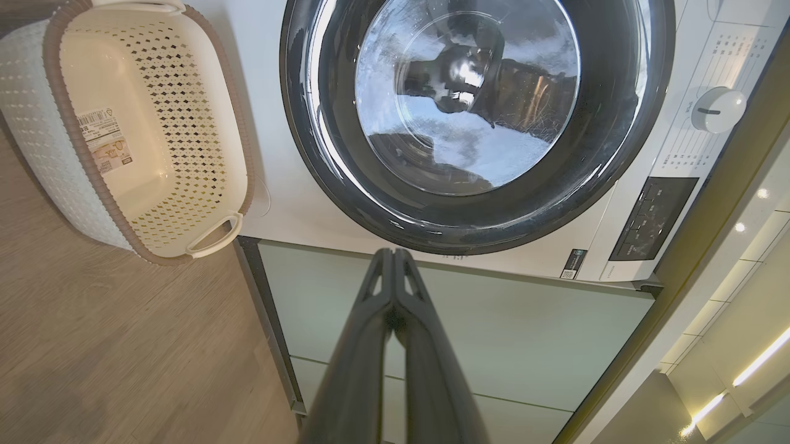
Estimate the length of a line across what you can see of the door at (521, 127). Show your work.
Actual span: about 48.7 cm
Edge pixels: (290, 127), (651, 127)
Span in the image = 651 - 290 = 361 px
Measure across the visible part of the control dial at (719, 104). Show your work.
Actual span: about 5.9 cm
Edge pixels: (711, 133), (725, 87)
Span in the image = sqrt((725 - 711)^2 + (133 - 87)^2) = 48 px
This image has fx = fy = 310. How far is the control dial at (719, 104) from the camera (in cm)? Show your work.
Depth = focal length * actual span / span in the image = 310 * 5.9 / 48 = 38.1 cm
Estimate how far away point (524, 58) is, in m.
0.406
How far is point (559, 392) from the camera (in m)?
0.728
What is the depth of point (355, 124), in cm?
47.7
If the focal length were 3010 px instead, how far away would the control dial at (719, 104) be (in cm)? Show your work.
Depth = focal length * actual span / span in the image = 3010 * 5.9 / 48 = 370.0 cm
